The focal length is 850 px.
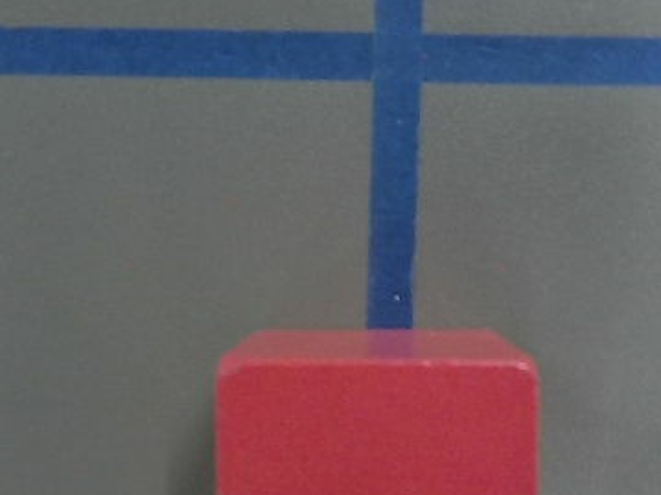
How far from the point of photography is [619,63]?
0.585 feet

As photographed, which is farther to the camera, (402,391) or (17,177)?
(17,177)

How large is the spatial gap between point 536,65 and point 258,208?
6.6 cm

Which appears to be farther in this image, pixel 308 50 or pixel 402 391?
pixel 308 50

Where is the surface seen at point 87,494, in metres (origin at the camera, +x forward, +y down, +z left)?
(0.187, 0.055, 0.054)

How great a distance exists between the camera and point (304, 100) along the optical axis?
182 mm

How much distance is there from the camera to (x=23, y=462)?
18.8 cm

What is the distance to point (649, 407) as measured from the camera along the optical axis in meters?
0.180

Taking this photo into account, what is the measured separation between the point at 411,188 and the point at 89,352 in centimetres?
7.9

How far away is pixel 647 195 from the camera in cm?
17.9

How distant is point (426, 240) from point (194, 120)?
0.056 m

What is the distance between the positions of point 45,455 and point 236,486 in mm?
75

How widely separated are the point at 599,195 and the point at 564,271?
0.017m

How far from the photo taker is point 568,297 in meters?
0.180

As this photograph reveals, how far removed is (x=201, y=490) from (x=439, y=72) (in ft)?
0.341

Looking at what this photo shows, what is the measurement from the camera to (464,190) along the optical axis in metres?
0.181

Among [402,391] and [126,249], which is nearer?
[402,391]

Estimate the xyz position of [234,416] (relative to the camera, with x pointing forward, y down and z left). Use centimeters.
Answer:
(13.1, 2.6, 1.5)

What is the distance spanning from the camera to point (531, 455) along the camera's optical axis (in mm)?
130

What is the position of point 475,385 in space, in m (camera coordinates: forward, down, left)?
(0.130, 0.021, -0.022)

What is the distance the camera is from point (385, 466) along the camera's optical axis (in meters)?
0.130
